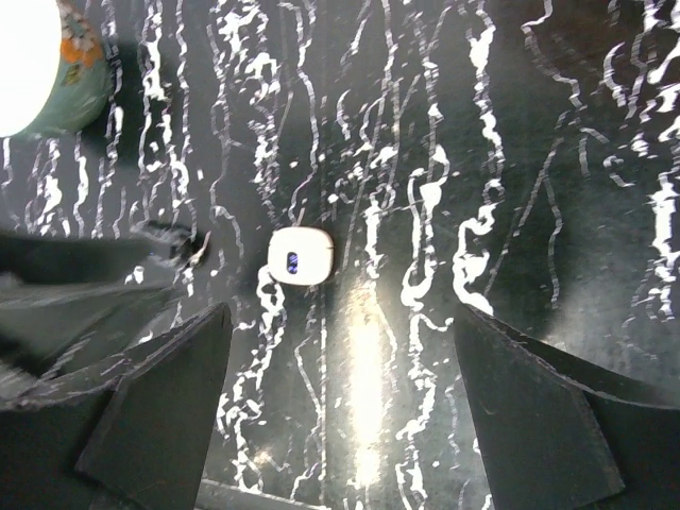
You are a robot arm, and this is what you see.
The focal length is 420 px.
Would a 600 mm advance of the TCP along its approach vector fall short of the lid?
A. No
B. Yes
A
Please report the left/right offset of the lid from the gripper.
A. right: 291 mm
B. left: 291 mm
B
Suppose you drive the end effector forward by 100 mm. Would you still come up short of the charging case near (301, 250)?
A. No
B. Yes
B
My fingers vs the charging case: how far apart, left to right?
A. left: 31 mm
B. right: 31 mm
A
